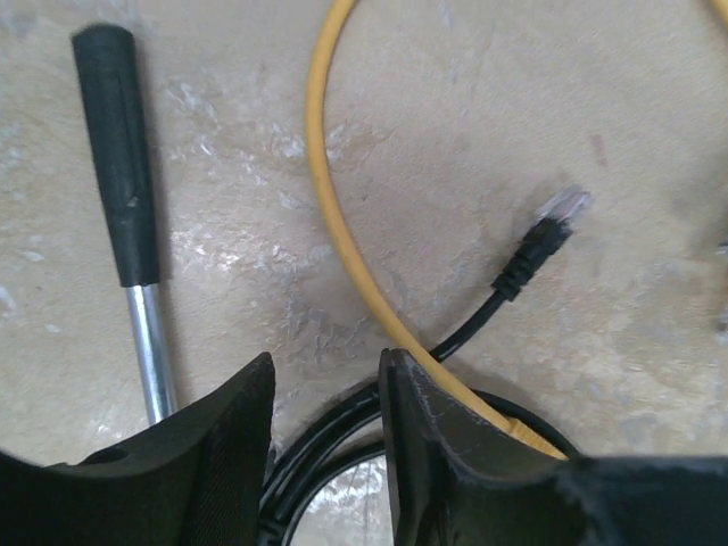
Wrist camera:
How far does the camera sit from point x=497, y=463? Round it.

about 7 cm

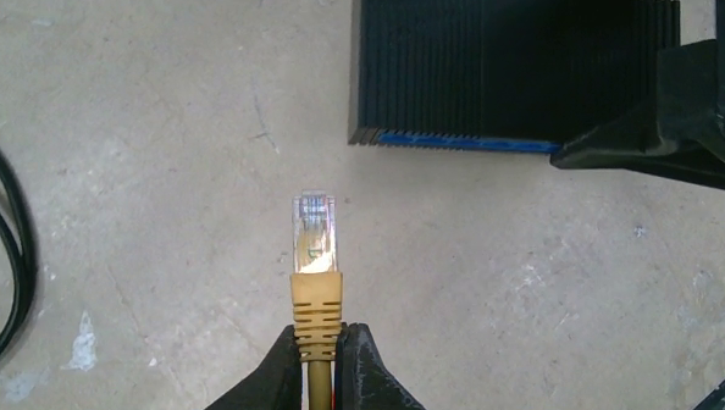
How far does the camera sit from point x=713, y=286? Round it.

about 28 cm

